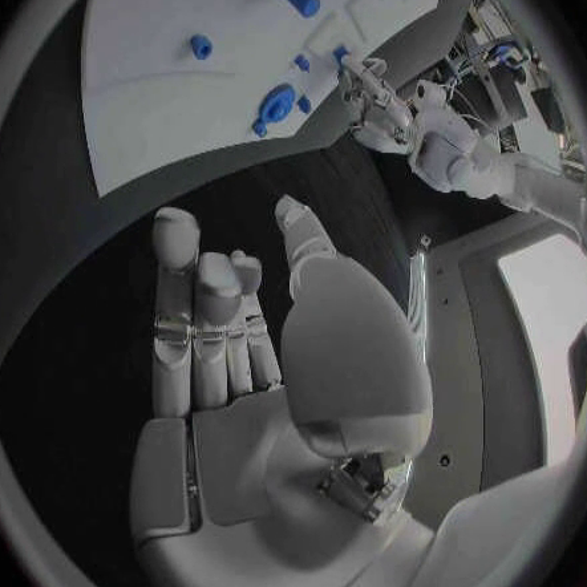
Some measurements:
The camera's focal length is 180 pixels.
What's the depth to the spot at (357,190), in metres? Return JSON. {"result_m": 1.54}
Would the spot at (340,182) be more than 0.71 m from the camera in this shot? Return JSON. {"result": true}
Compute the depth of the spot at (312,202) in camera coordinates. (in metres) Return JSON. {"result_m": 1.00}
